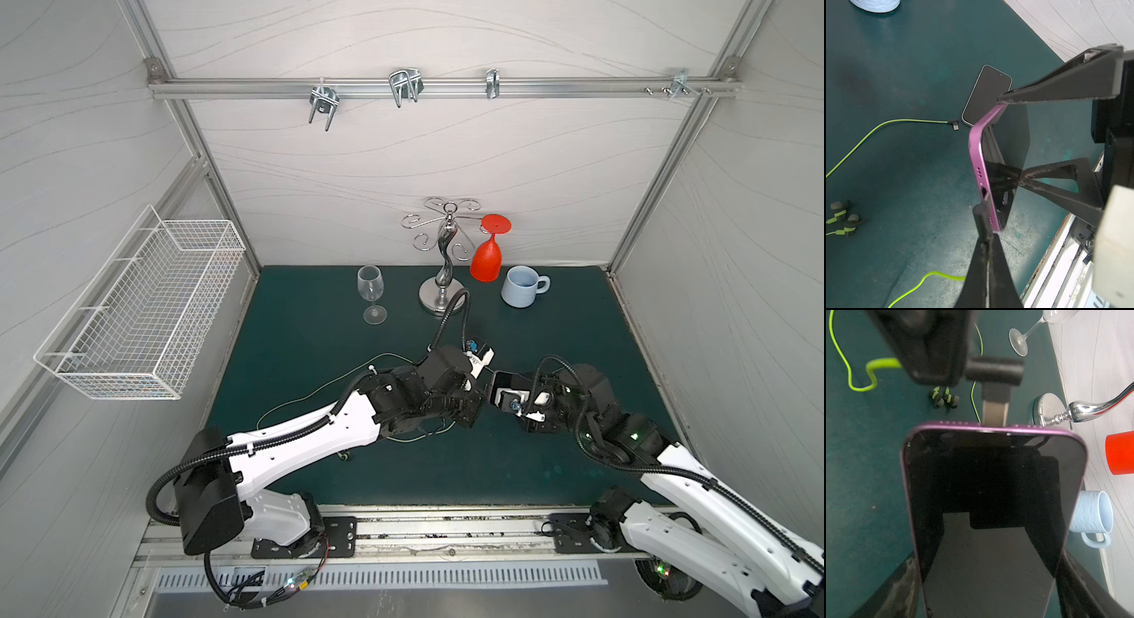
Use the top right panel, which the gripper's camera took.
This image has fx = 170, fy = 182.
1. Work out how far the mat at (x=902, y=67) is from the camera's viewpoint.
It's roughly 33.5 cm from the lens.
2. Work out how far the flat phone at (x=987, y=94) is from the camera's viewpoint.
It's roughly 36.5 cm from the lens.
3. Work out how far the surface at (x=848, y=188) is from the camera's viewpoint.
It's roughly 25.5 cm from the lens.
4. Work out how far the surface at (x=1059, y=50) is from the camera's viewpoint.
It's roughly 51.7 cm from the lens.
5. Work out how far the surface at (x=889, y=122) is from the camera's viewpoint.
It's roughly 29.7 cm from the lens.
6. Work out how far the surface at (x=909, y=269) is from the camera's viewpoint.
It's roughly 24.5 cm from the lens.
